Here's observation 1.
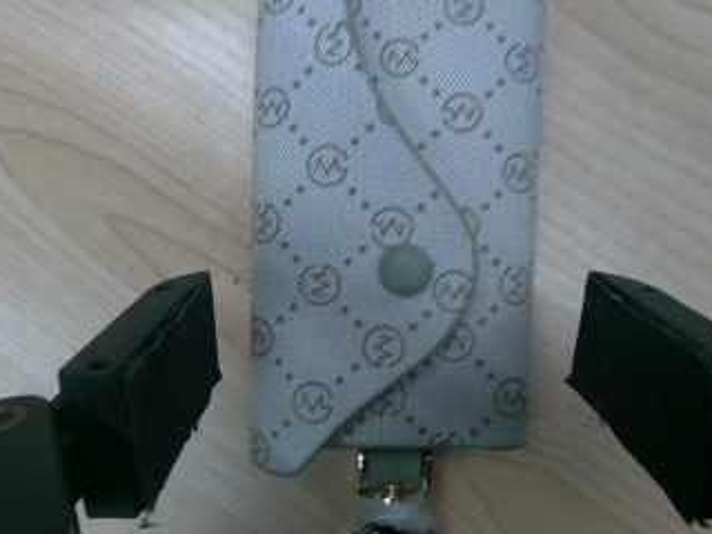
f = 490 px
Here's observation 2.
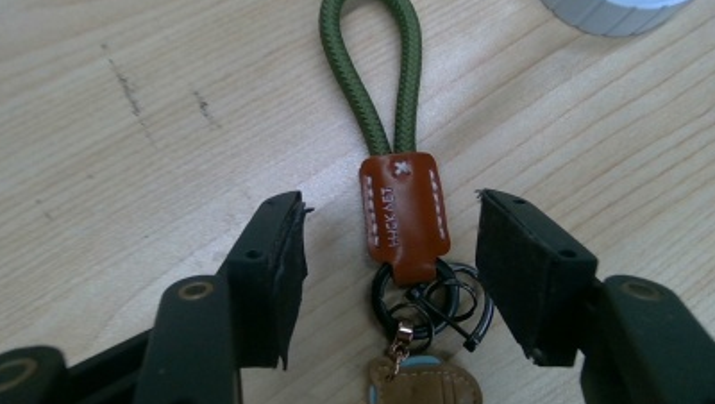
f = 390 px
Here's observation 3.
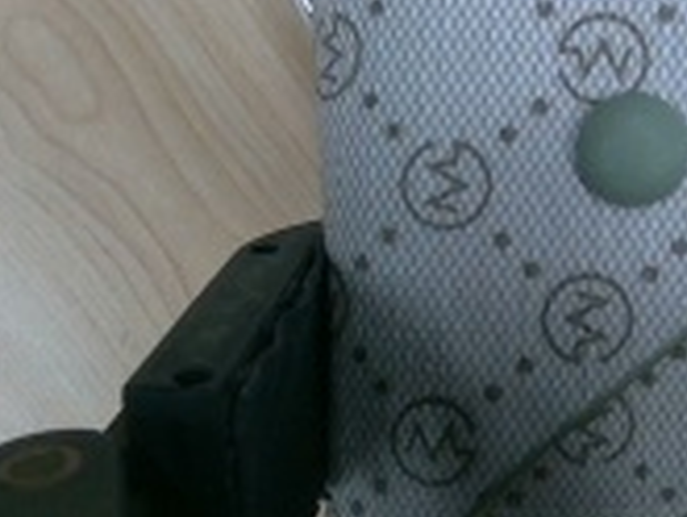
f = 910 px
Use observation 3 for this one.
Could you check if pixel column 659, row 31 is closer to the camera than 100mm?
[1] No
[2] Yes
[2]
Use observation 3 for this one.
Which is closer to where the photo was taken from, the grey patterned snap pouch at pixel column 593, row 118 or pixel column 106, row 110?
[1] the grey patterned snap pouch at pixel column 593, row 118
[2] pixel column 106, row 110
[1]
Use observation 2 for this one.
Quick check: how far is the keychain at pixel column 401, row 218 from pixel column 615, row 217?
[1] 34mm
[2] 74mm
[2]
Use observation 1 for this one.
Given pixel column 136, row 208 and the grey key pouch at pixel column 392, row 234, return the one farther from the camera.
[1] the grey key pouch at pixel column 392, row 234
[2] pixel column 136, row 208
[2]
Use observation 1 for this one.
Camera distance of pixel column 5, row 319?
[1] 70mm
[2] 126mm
[2]
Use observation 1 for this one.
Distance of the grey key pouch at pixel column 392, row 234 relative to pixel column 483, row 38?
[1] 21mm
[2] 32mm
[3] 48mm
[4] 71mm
[3]
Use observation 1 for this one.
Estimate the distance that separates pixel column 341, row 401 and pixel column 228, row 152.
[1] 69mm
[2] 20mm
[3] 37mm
[1]
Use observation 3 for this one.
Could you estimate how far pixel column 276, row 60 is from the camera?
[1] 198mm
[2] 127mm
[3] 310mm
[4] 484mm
[1]
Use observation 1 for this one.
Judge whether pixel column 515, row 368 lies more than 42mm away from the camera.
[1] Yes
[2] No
[1]
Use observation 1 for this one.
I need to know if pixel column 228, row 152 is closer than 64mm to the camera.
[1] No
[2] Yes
[1]
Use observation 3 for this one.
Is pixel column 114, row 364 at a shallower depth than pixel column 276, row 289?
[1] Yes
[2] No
[2]
